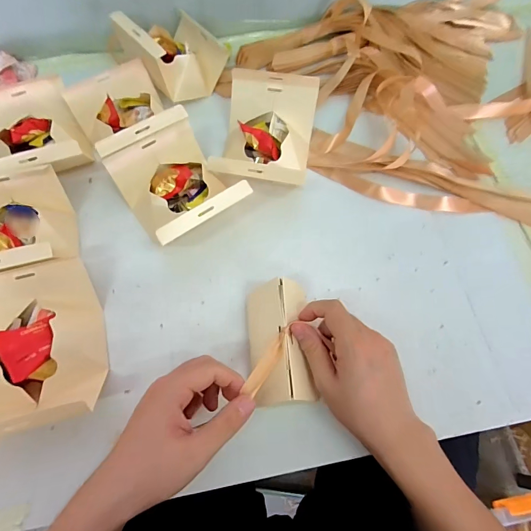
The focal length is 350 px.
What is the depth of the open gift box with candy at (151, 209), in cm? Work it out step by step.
Endpoints: (142, 120), (205, 222)
Physical size ≈ 15.8 cm
Size in the image = √((205 − 142)² + (222 − 120)²) = 120 px
Depth = focal length × physical size / size in the image = 350 × 15.8 / 120 = 46.1 cm
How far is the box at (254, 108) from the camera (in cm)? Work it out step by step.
Endpoints: (271, 72), (254, 179)
Physical size ≈ 15.3 cm
Size in the image = √((271 − 254)² + (179 − 72)²) = 108 px
Depth = focal length × physical size / size in the image = 350 × 15.3 / 108 = 49.6 cm
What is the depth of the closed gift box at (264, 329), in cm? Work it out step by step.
Endpoints: (272, 278), (286, 403)
Physical size ≈ 13.4 cm
Size in the image = √((286 − 272)² + (403 − 278)²) = 126 px
Depth = focal length × physical size / size in the image = 350 × 13.4 / 126 = 37.2 cm
